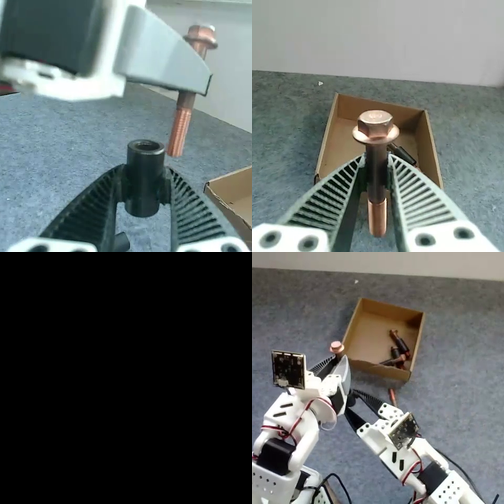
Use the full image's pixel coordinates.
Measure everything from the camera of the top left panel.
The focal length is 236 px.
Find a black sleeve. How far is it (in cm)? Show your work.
Pixel: (144, 176)
Edge pixels: (139, 216), (147, 140)
Apparent size = √((147 - 139)² + (216 - 140)²) = 76 px
Actual size ≈ 3.7 cm
Distance from the camera = focal length × actual size / apparent size = 236 × 3.7 / 76 = 11.5 cm
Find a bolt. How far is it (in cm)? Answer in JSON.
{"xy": [186, 107], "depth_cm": 13.6}
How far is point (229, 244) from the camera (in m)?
0.074
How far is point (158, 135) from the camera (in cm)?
45.8
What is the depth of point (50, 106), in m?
0.536
